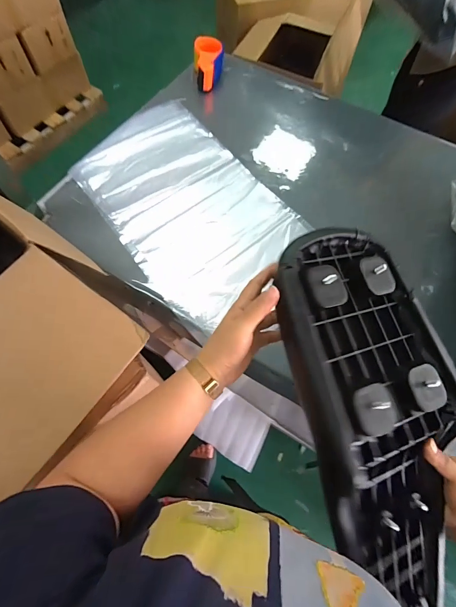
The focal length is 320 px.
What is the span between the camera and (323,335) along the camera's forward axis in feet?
1.177

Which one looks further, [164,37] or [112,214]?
[164,37]

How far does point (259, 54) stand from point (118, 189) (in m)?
1.067

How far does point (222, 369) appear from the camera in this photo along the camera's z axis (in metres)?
0.358

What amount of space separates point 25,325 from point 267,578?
1.417 ft

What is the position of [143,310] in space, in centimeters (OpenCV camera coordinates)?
(-17.0, 1.3, 64.3)

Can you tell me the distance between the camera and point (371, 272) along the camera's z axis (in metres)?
0.391

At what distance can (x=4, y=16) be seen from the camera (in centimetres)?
116.2

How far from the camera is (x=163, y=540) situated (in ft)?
0.725

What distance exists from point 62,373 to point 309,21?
5.578ft

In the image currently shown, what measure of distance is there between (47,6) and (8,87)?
0.348 m

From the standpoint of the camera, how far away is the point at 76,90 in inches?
61.39

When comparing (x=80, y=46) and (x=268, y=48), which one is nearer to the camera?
(x=268, y=48)

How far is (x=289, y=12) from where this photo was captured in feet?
4.716

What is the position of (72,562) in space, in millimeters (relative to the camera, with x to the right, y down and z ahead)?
(-104, 174, 214)

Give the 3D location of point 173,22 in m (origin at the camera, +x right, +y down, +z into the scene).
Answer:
(-0.306, -1.574, 1.778)

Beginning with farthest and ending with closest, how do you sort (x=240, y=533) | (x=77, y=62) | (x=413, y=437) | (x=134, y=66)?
(x=134, y=66) → (x=77, y=62) → (x=413, y=437) → (x=240, y=533)

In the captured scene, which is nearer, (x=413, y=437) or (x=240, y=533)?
(x=240, y=533)

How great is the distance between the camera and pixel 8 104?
1349mm

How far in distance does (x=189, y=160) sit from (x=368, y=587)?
2.592 feet

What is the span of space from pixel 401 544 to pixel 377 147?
109.6 cm

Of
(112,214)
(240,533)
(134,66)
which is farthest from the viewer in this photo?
(134,66)

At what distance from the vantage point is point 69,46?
142.8cm
